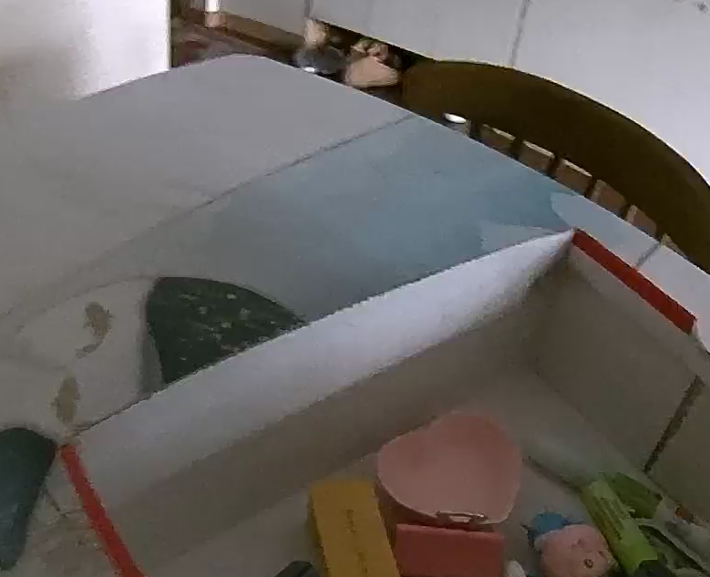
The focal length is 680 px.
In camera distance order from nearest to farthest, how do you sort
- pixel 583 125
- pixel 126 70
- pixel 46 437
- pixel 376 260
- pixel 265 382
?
pixel 265 382 < pixel 46 437 < pixel 376 260 < pixel 583 125 < pixel 126 70

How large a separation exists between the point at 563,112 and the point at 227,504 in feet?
1.945

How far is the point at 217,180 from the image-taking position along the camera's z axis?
1.891 feet

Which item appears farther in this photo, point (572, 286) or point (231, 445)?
point (572, 286)

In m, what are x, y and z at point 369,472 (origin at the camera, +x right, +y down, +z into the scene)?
(0.007, 0.095, 0.348)

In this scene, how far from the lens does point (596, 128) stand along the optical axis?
2.313 feet

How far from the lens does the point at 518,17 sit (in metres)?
2.140

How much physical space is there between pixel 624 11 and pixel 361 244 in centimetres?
177.5

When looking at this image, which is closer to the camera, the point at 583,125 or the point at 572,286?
the point at 572,286

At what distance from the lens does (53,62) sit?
1288 mm

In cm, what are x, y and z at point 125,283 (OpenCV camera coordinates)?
(-16.2, -0.8, 46.4)

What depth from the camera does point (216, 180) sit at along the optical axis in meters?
0.577

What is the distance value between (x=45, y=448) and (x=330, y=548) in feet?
0.600

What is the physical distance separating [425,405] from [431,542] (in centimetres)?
9.1

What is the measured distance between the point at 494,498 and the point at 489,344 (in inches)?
3.54

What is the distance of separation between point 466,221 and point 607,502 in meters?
0.297

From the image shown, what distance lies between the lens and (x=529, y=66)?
86.38 inches

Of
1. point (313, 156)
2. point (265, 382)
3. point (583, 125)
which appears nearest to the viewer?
point (265, 382)

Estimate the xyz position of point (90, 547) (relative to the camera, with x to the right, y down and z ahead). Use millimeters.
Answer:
(-137, 121, 307)

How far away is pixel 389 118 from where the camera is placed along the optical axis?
69.9 centimetres

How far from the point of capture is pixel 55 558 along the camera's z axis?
300 mm

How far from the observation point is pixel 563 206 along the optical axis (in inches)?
23.24

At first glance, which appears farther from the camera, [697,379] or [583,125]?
[583,125]
